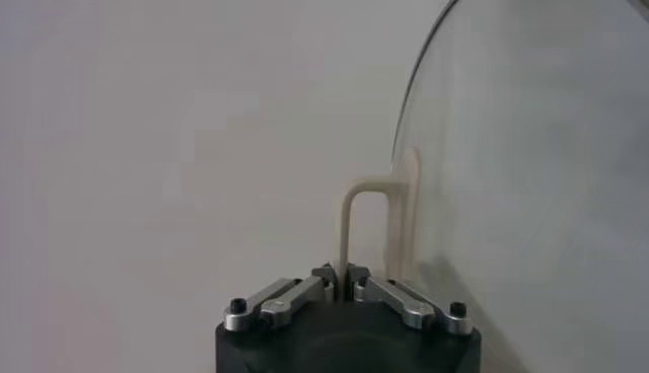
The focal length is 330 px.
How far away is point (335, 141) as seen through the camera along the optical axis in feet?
1.631

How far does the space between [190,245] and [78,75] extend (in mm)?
306

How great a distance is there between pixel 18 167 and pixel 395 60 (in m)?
0.605

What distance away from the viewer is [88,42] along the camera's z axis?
0.488m

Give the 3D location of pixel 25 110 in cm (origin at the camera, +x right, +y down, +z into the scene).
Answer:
(-45.8, -11.7, 50.4)

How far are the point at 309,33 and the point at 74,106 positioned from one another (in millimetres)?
371

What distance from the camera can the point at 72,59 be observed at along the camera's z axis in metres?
0.495

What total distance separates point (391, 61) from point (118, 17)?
1.324 feet

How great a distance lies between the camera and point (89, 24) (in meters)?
0.482

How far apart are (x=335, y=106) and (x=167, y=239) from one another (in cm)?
32.8

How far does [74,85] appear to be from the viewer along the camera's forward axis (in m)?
0.499

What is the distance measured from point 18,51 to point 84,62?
0.098 meters

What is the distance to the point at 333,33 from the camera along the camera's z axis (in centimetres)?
48.5

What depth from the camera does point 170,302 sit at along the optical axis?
0.529 meters

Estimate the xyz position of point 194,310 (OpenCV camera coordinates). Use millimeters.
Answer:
(-211, 196, 530)

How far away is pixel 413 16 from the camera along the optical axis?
1.580ft

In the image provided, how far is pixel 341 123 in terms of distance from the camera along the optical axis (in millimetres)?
495

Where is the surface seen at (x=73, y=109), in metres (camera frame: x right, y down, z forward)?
(-0.381, -0.117, 0.498)
